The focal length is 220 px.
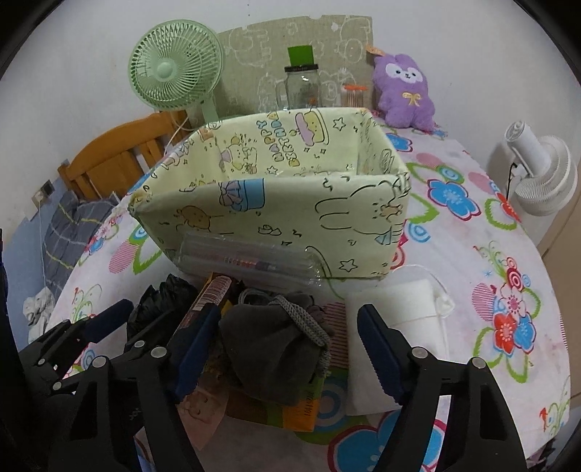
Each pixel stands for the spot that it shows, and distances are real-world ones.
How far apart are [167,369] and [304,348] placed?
0.214ft

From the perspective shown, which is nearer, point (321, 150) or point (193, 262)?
point (193, 262)

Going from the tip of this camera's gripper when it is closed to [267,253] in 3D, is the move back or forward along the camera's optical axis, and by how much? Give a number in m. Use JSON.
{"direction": "forward", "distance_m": 0.023}

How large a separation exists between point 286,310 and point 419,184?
0.847 ft

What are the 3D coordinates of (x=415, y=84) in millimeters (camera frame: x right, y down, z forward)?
(280, -362, 334)

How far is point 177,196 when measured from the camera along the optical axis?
0.126 metres

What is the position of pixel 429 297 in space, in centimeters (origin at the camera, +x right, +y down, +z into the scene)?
(9.9, 3.4, 13.3)

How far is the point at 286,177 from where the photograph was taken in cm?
11.5

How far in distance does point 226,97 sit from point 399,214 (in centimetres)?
63.3

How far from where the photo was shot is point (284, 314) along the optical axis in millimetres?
106

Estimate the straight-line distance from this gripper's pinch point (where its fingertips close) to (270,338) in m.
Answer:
0.032

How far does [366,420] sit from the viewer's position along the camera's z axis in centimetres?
10.9

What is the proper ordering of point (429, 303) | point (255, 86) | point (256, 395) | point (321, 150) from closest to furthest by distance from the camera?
point (256, 395) < point (429, 303) < point (321, 150) < point (255, 86)

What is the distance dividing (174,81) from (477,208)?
0.552 meters

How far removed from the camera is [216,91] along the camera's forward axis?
0.509 metres

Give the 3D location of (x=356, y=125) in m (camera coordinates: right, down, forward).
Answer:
(0.074, -0.137, 0.212)

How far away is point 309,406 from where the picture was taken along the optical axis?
0.105 metres

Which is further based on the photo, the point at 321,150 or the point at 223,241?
the point at 321,150

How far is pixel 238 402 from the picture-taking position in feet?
0.349

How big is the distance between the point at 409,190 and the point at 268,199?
0.262 ft

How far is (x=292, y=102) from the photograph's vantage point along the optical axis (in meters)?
0.406

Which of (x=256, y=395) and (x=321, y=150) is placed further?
(x=321, y=150)

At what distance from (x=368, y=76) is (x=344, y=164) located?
421 mm

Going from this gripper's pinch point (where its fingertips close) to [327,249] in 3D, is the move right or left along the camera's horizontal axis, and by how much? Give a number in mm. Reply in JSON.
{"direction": "right", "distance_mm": 26}

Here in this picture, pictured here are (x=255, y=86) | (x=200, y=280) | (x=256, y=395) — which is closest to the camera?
(x=256, y=395)

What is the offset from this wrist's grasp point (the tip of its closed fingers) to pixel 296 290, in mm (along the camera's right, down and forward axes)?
(4, -8, 22)

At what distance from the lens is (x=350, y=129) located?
0.217 m
